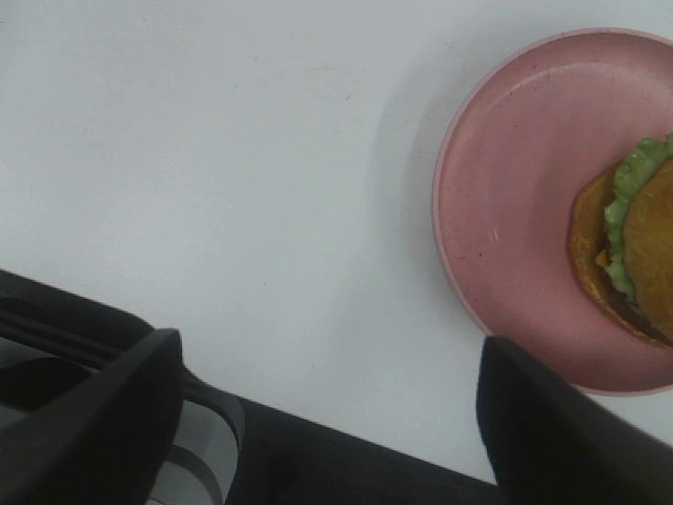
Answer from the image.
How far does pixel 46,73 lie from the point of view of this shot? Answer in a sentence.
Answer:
It's about 294 mm away.
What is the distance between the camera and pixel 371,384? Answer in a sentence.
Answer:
Pixel 371,384 sits about 302 mm away.
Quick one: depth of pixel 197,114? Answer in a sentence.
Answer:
It's 300 mm away.
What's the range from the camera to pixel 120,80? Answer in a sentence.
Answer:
It's roughly 297 mm from the lens.
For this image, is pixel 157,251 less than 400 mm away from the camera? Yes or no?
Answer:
yes
